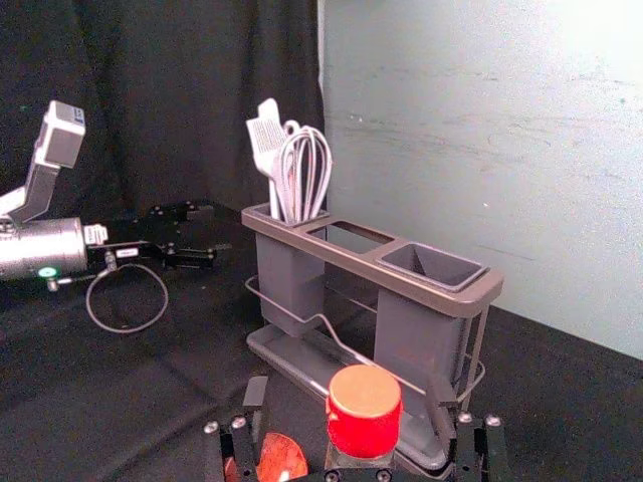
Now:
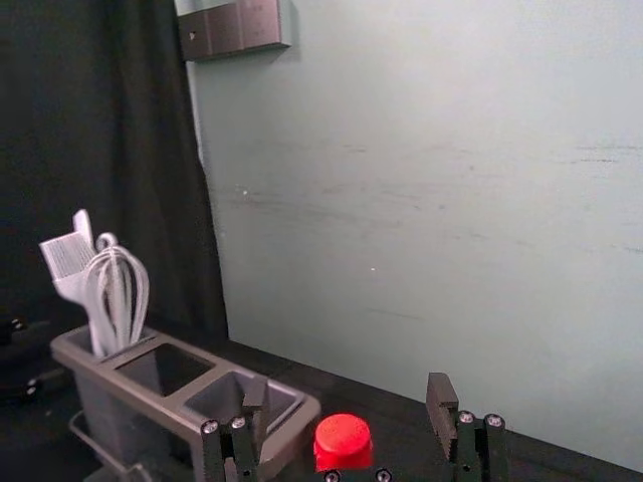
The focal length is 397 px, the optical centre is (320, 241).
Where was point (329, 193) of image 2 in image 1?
[450, 123]
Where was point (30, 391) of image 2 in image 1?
[210, 256]
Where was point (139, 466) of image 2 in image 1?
[320, 315]
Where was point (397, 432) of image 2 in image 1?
[519, 343]
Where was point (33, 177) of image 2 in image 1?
[177, 89]
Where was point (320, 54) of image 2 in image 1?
out of view
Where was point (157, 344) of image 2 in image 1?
[333, 221]
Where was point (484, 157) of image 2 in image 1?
[642, 88]
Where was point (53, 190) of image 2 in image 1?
[191, 103]
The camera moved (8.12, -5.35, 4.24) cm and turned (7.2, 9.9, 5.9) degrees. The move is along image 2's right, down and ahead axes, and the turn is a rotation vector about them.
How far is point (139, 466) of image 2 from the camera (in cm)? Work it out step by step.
Match in image 1: (320, 315)
Lens distortion: small
With the camera's turn undone = (320, 315) rotated by (-7.2, -9.9, -5.9) degrees = (260, 373)
Disparity in x = 260 − 139 = 121 px
Pixels from centre = 260 − 320 = -60 px
Depth = (focal length × move right − pixels from centre × move ahead) / disparity = (397 × 8.12 − (-60) × 4.24) / 121 = (3223.64 − (-254.4)) / 121 = 3478.04 / 121 = 28.7 cm
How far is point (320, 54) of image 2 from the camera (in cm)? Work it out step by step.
Match in image 1: out of view, so can't triangulate
Estimated depth ≈ 73.4 cm
